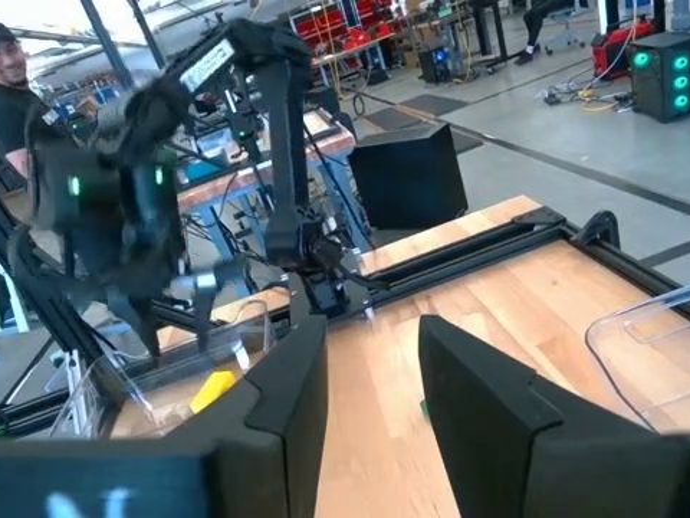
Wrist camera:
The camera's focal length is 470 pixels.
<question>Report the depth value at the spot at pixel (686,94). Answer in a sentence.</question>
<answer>Relative to the camera, the spot at pixel (686,94) sits at a depth of 295.2 centimetres.</answer>
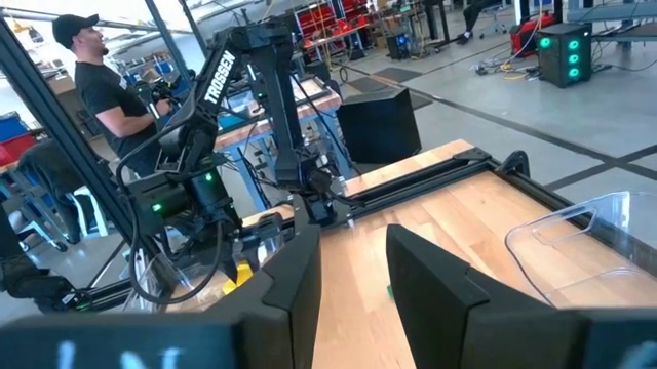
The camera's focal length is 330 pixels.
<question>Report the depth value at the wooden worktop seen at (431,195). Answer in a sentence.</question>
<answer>Relative to the camera, the wooden worktop seen at (431,195) sits at a depth of 67.3 centimetres.</answer>
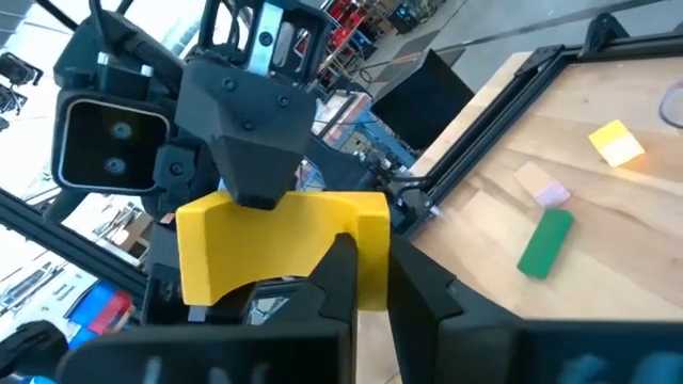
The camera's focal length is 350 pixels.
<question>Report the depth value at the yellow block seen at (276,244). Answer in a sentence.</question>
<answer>Relative to the camera, the yellow block seen at (276,244) sits at a depth of 12.2 centimetres.</answer>
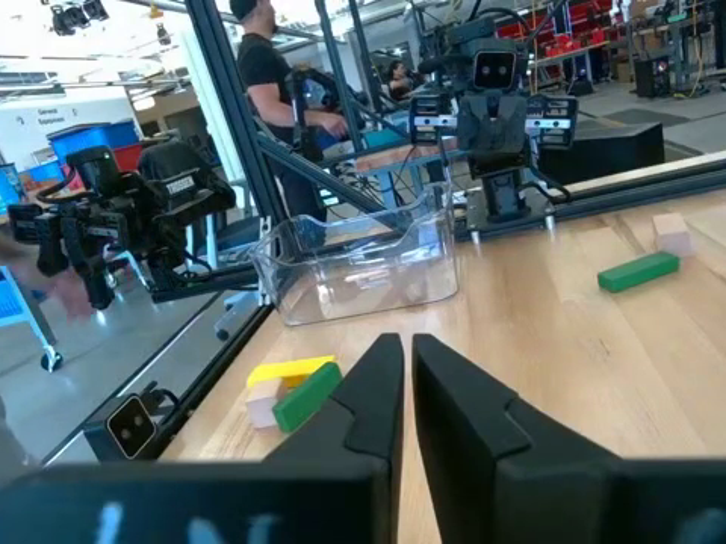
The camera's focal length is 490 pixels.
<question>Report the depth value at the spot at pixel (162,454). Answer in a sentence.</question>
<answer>Relative to the camera, the spot at pixel (162,454) sits at a depth of 43.7 centimetres.</answer>
